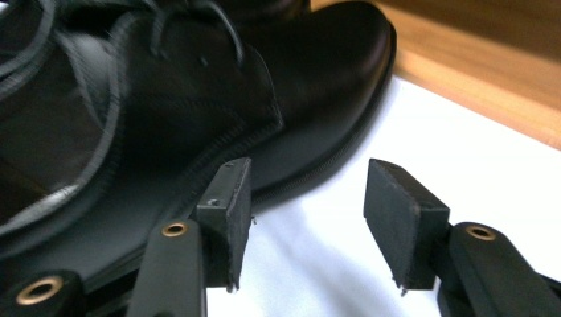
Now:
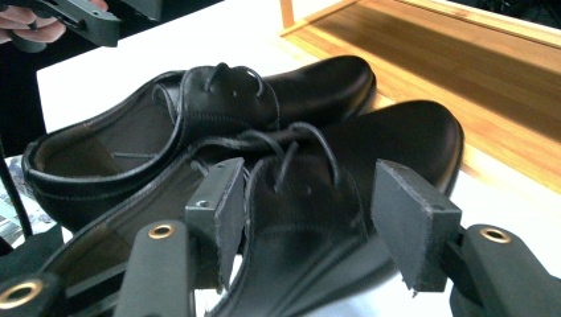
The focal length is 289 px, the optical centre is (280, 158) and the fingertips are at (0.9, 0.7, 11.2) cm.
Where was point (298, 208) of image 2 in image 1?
[190, 79]
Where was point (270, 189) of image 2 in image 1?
[147, 51]
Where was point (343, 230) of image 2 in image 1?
[254, 114]
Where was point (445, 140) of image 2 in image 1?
[376, 44]
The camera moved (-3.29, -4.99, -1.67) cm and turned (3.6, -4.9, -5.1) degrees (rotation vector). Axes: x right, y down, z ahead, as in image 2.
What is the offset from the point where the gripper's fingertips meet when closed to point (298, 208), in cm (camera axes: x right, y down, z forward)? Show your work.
In image 1: (190, 79)
Lens distortion: small
With the camera's turn undone = (190, 79) rotated by (-3.6, 4.9, 5.1) degrees = (224, 93)
Shift in y = 93 - 208 = -115 px
Pixels from centre = 93 - 158 = -65 px
Depth = (focal length × move down - pixels from centre × move ahead) / shift = (289 × (-4.99) - (-65) × (-1.67)) / (-115) = (-1442.11 - 108.55) / (-115) = -1550.66 / (-115) = 13.5 cm
Right of the camera = (x - centre x) × depth / focal length = (298 - 280) × 13.5 / 289 = 0.8 cm
Down from the camera = (y - centre y) × depth / focal length = (208 - 158) × 13.5 / 289 = 2.3 cm
Offset = (right, down, depth) - fingertips = (0.8, 2.3, 13.5) - (0.9, 0.7, 11.2) = (-0.1, 1.6, 2.3) cm
Between the fingers? no
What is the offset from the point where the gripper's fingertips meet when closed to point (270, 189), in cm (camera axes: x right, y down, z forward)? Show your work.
In image 1: (147, 51)
Lens distortion: small
With the camera's turn undone = (147, 51) rotated by (-3.6, 4.9, 5.1) degrees = (187, 65)
Shift in y = 65 - 189 = -124 px
Pixels from centre = 65 - 158 = -93 px
Depth = (focal length × move down - pixels from centre × move ahead) / shift = (289 × (-4.99) - (-93) × (-1.67)) / (-124) = (-1442.11 - 155.31) / (-124) = -1597.42 / (-124) = 12.9 cm
Right of the camera = (x - centre x) × depth / focal length = (270 - 280) × 12.9 / 289 = -0.4 cm
Down from the camera = (y - centre y) × depth / focal length = (189 - 158) × 12.9 / 289 = 1.4 cm
Offset = (right, down, depth) - fingertips = (-0.4, 1.4, 12.9) - (0.9, 0.7, 11.2) = (-1.3, 0.7, 1.7) cm
Between the fingers? maybe
